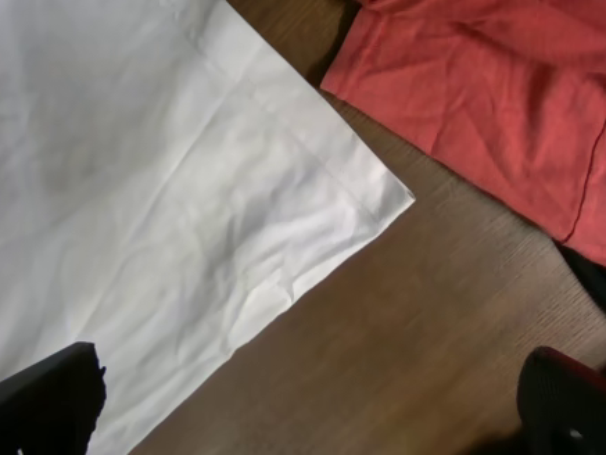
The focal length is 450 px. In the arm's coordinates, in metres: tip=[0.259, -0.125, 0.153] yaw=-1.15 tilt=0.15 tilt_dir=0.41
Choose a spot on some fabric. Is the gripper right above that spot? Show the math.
Fabric: pixel (128, 185)
Going straight down, the gripper lands at: (312, 187)
Gap right in the image ~ -0.103 m
Gap up in the image ~ 0.001 m
Image right, in the arm's axes = (cos(yaw), sin(yaw)) = (cos(-1.15), sin(-1.15)) = (0.408, -0.913)
Image up, in the arm's axes = (-sin(yaw), cos(yaw)) = (0.913, 0.408)
Move = gap right * image right + gap up * image up = -0.103 * (0.408, -0.913) + 0.001 * (0.913, 0.408) = (-0.041, 0.094) m
Target = tip + move = (0.259, -0.125) + (-0.041, 0.094) = (0.218, -0.031) m
Length of the move = sqrt((-0.041)**2 + 0.094**2) = 0.103 m
Lined up (within 0.02 m)? 0.103 >= 0.02, so no
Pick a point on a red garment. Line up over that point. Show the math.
Red garment: pixel (556, 67)
Going straight down, the gripper lands at: (312, 187)
Gap right in the image ~ 0.114 m
Gap up in the image ~ 0.065 m
Image right, in the arm's axes = (cos(yaw), sin(yaw)) = (cos(-1.15), sin(-1.15)) = (0.408, -0.913)
Image up, in the arm's axes = (-sin(yaw), cos(yaw)) = (0.913, 0.408)
Move = gap right * image right + gap up * image up = 0.114 * (0.408, -0.913) + 0.065 * (0.913, 0.408) = (0.106, -0.078) m
Target = tip + move = (0.259, -0.125) + (0.106, -0.078) = (0.365, -0.203) m
Length of the move = sqrt(0.106**2 + (-0.078)**2) = 0.132 m
Lined up before the move (within 0.02 m)? 0.132 >= 0.02, so no
